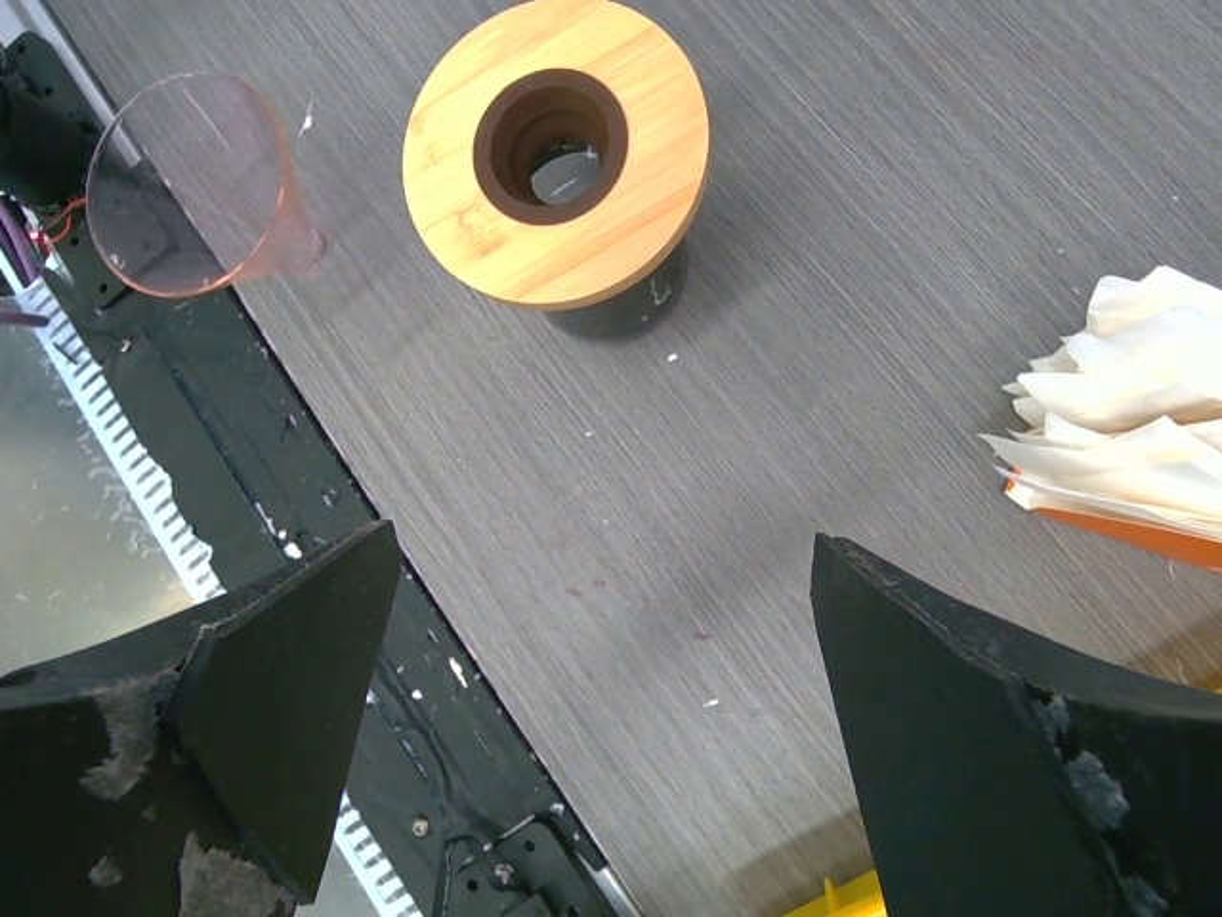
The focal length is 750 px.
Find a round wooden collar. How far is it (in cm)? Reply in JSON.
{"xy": [558, 71], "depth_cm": 28.2}
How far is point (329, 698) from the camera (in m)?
0.117
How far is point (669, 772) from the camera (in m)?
0.396
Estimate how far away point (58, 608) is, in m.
0.474
